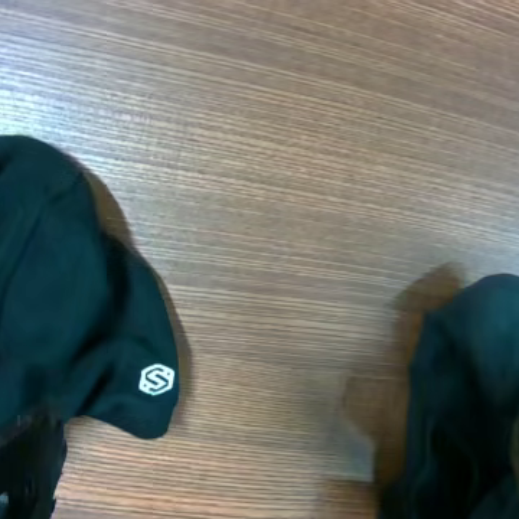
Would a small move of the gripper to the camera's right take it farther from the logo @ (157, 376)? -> yes
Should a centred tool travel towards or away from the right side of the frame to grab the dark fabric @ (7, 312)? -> away from
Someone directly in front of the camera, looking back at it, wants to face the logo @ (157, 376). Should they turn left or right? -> right
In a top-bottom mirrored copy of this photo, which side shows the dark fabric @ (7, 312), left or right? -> left
